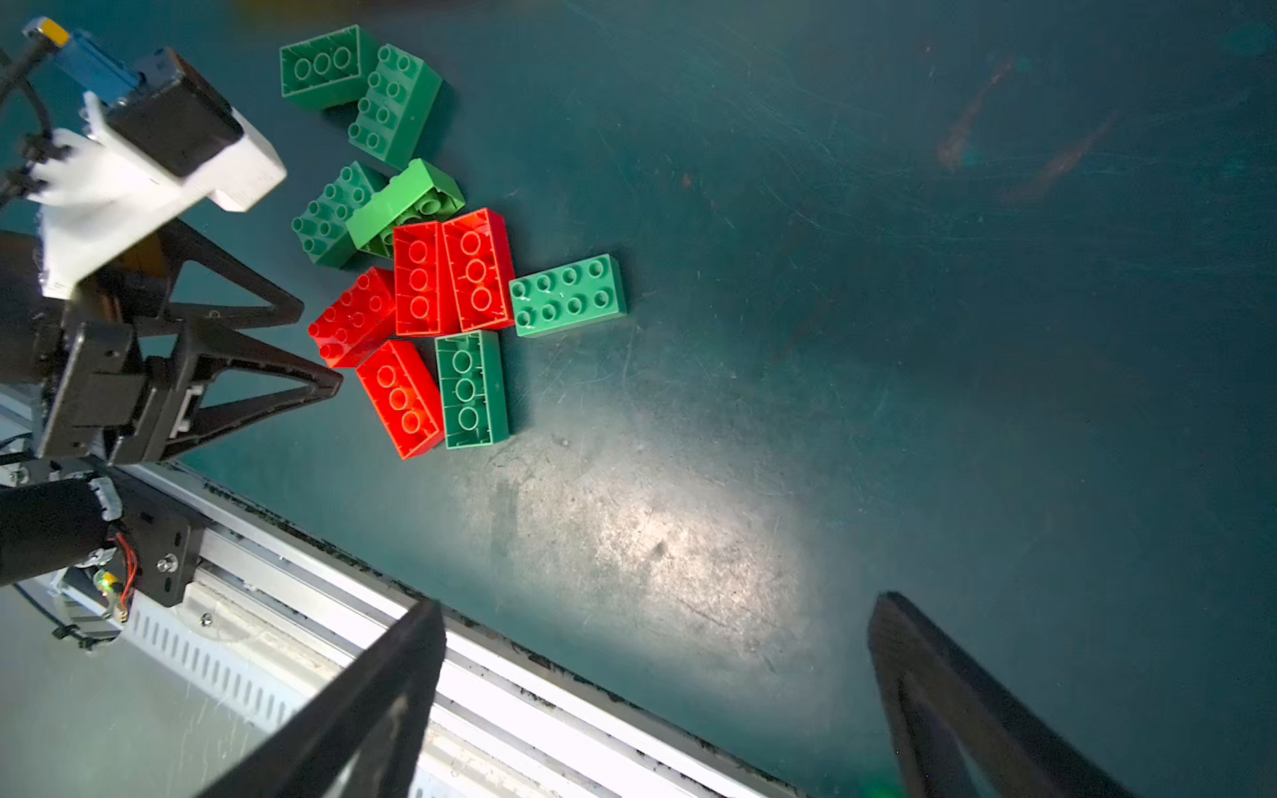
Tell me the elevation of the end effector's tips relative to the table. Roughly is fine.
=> The fingertips are 164 millimetres off the table.
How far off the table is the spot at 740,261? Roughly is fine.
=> Relative to the table, the height of the spot at 740,261 is 0 millimetres.
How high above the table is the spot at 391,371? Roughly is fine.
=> The spot at 391,371 is 18 millimetres above the table.
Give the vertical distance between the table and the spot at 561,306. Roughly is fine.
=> The spot at 561,306 is 17 millimetres above the table.
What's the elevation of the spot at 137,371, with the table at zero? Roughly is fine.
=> Relative to the table, the height of the spot at 137,371 is 120 millimetres.
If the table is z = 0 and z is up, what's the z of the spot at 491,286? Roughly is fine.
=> The spot at 491,286 is 16 millimetres above the table.
